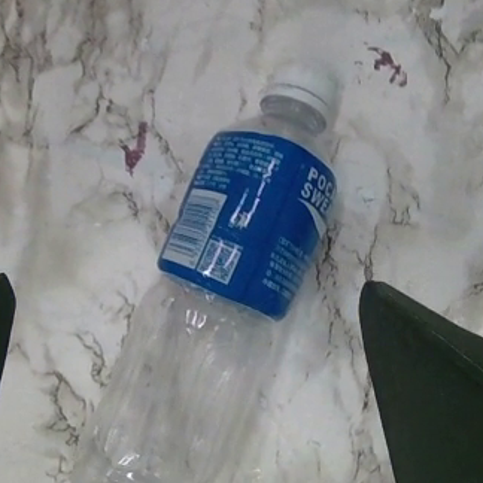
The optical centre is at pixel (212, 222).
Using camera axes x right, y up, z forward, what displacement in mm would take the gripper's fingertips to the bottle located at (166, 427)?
-17, -86, 149
